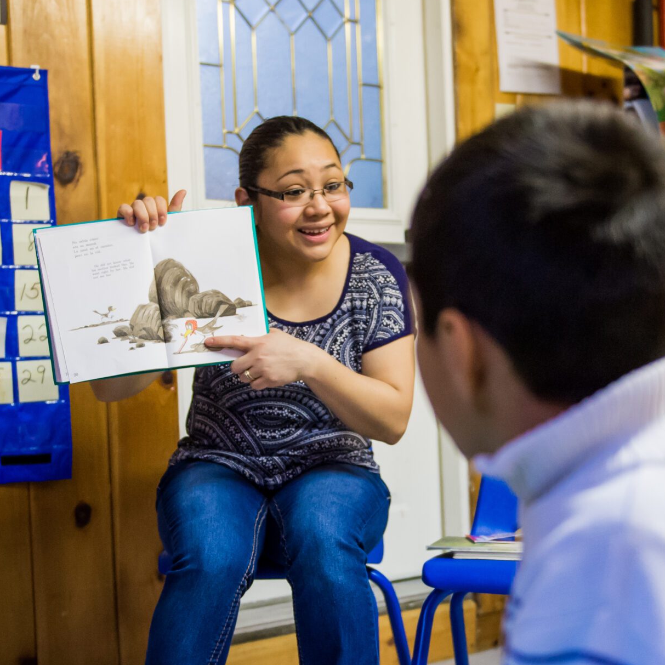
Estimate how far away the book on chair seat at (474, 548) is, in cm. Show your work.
Opposite edges: (427, 545), (522, 550)
Actual span ≈ 15.7 cm
Span in the image = sqrt((522 - 427)^2 + (550 - 545)^2) = 95 px
Focal length ≈ 1120 px
Depth = focal length * actual span / span in the image = 1120 * 15.7 / 95 = 185.1 cm
